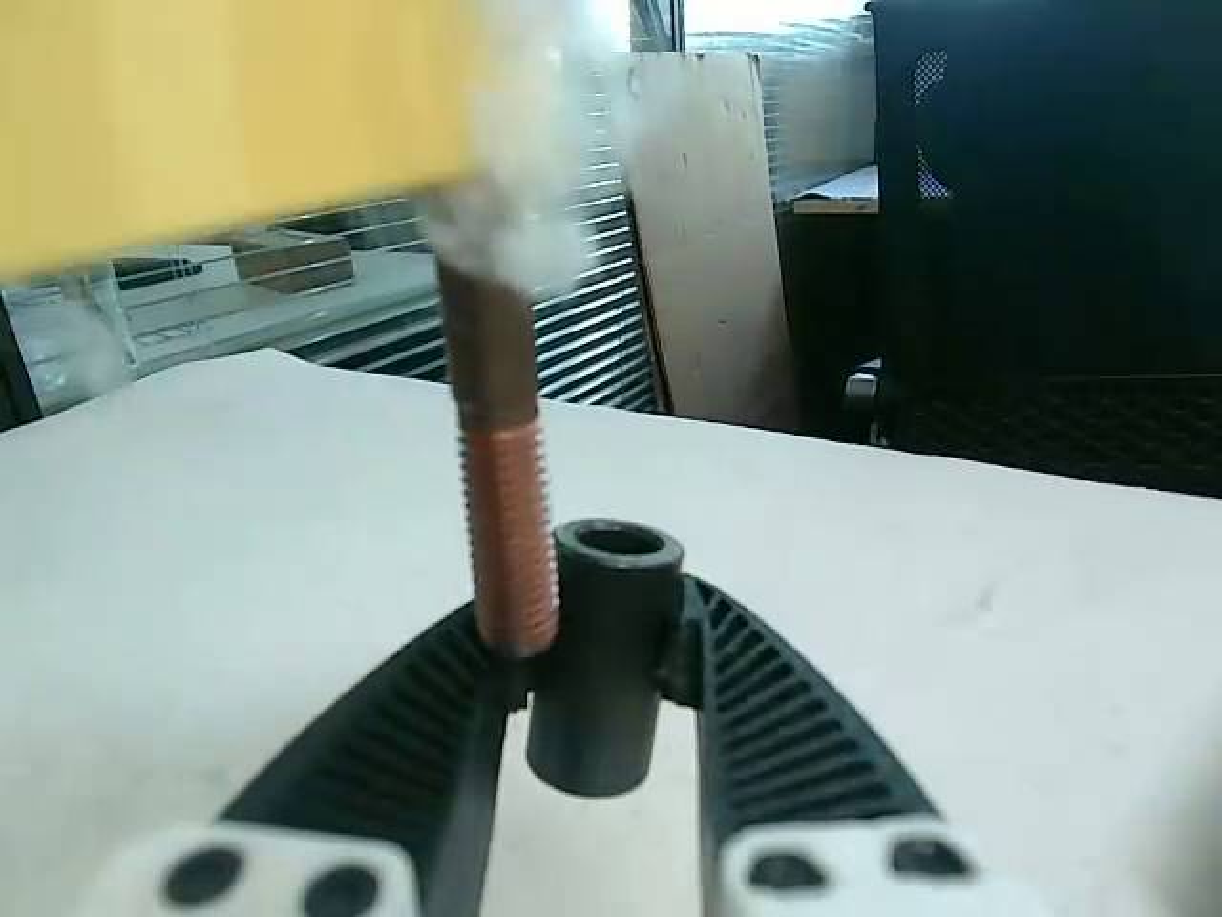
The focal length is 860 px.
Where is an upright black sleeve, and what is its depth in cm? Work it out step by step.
Location: (604, 658)
Opposite edges: (577, 795), (628, 523)
Size in the image = sqrt((628 - 577)^2 + (795 - 523)^2) = 277 px
Actual size ≈ 4.0 cm
Distance = focal length * actual size / size in the image = 860 * 4.0 / 277 = 12.4 cm
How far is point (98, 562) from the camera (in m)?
0.398
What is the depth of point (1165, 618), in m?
0.309
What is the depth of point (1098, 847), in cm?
21.9
